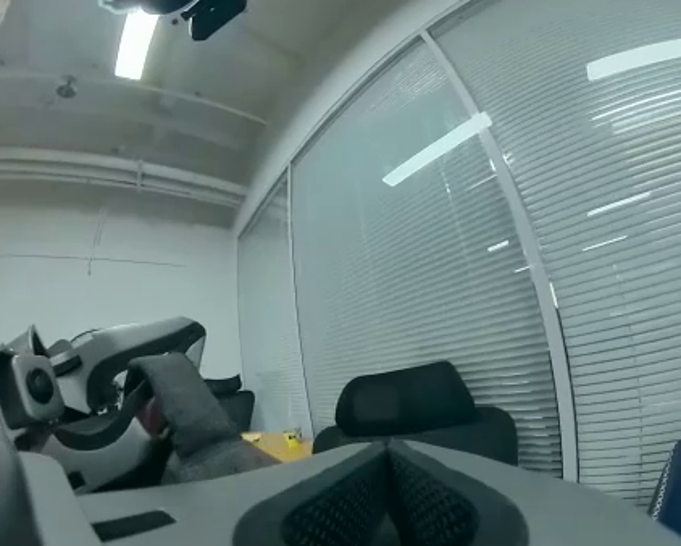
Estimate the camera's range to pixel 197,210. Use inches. I'd estimate 103.9 in.
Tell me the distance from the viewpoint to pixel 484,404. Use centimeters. Its depth is about 49.9 cm.
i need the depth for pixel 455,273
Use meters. About 0.647 m.
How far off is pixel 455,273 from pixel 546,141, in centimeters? Estimated: 44.7 cm.
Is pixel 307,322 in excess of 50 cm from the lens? Yes
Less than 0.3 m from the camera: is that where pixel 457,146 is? No
